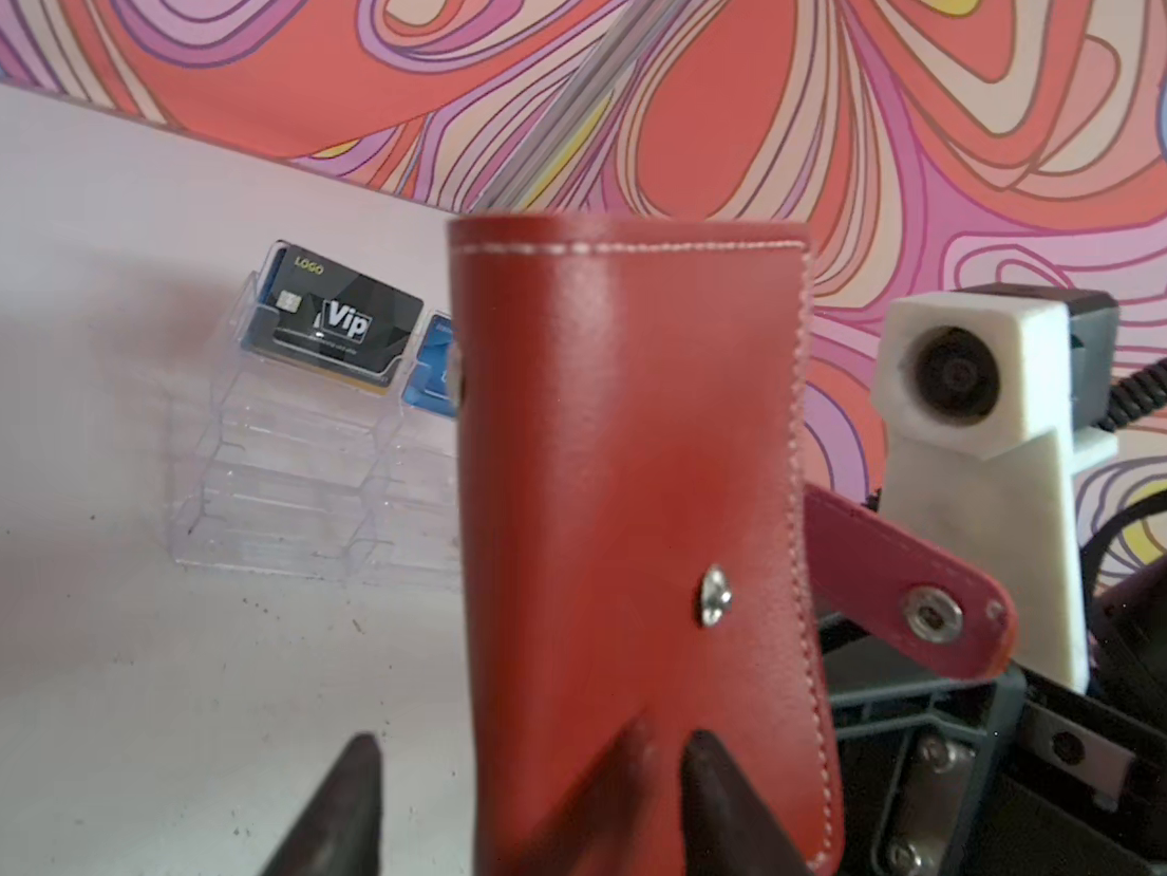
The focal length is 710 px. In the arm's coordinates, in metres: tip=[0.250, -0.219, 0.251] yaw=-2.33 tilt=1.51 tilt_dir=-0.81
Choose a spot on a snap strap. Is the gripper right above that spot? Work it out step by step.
Snap strap: at (908, 595)
Where the gripper would land: below the image
Error right in the image: about 0.055 m
Error up in the image: about 0.034 m
Image right, in the arm's axes = (cos(yaw), sin(yaw)) = (cos(-2.33), sin(-2.33)) = (-0.688, -0.725)
Image up, in the arm's axes = (-sin(yaw), cos(yaw)) = (0.725, -0.688)
Move = error right * image right + error up * image up = 0.055 * (-0.688, -0.725) + 0.034 * (0.725, -0.688) = (-0.013, -0.063) m
New position = tip + move = (0.250, -0.219) + (-0.013, -0.063) = (0.237, -0.282) m
Length of the move = sqrt((-0.013)^2 + (-0.063)^2) = 0.064 m
Lined up (within 0.02 m)? 0.064 >= 0.02, so no
